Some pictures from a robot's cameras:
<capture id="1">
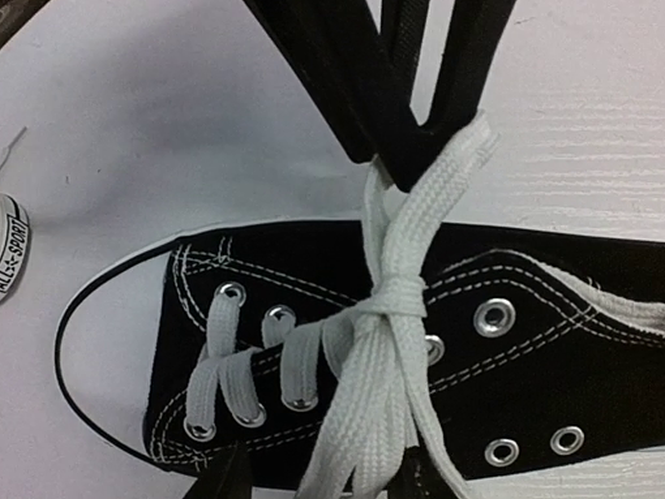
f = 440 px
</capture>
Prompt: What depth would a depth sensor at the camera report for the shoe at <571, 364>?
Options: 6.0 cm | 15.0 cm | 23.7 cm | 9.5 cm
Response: 9.5 cm

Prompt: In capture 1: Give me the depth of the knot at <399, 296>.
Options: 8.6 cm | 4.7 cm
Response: 8.6 cm

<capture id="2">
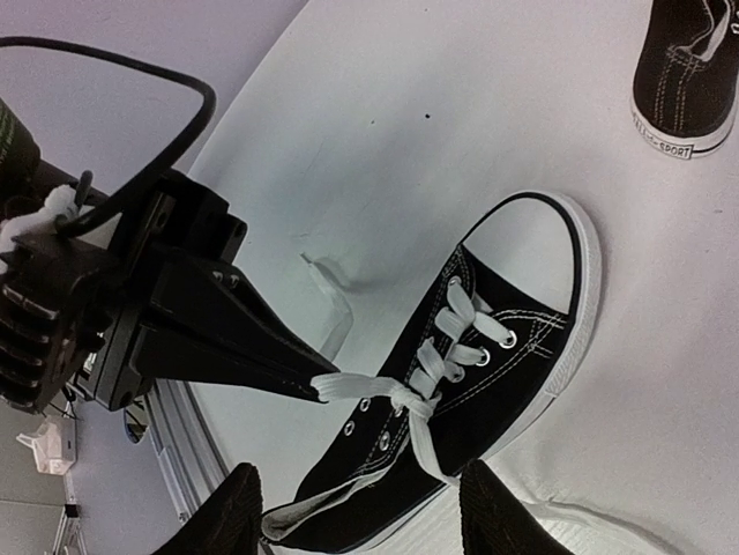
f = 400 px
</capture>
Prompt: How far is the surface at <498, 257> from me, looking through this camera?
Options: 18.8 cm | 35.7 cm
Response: 18.8 cm

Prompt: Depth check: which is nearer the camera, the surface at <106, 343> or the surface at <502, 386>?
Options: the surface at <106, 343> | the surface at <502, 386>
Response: the surface at <106, 343>

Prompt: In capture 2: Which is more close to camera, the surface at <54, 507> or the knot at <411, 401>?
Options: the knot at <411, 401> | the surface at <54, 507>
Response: the knot at <411, 401>

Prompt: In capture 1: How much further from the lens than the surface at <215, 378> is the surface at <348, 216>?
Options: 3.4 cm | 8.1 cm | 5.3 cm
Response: 5.3 cm

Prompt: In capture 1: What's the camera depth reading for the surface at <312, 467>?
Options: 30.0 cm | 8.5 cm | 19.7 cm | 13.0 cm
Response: 8.5 cm

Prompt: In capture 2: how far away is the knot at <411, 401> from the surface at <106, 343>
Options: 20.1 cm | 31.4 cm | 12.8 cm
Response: 12.8 cm

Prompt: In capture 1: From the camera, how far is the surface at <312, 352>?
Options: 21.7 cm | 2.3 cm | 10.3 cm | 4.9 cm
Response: 10.3 cm

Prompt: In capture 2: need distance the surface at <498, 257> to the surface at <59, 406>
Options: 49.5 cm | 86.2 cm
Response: 86.2 cm

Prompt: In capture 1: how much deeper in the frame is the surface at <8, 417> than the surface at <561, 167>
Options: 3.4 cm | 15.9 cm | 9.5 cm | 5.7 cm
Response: 3.4 cm

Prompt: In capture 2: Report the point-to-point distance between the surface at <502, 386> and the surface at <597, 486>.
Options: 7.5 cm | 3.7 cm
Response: 7.5 cm

